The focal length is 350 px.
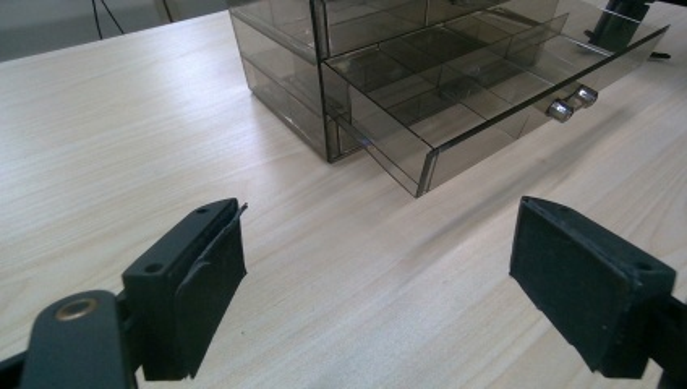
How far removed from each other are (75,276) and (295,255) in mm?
118

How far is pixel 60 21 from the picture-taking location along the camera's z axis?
105.6cm

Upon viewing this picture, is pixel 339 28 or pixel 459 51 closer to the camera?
pixel 339 28

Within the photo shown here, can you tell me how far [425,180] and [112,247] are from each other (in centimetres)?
17.7

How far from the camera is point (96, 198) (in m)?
0.226

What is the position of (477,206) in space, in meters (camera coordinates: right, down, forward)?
(0.080, 0.007, 0.211)

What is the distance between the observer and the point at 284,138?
26.3cm

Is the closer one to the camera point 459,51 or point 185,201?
point 185,201

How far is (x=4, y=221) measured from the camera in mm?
215

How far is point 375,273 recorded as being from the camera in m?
0.182

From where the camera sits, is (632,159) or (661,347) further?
(632,159)

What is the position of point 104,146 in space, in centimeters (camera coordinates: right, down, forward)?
(-18.1, -3.6, 26.4)

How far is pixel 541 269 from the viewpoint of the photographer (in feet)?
0.285

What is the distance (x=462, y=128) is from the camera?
0.868ft

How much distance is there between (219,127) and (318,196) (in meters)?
0.112

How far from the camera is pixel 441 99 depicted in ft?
0.884

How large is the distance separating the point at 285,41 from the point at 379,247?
0.435ft

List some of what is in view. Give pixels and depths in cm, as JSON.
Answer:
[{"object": "drawer", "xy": [486, 89], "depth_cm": 30.0}]
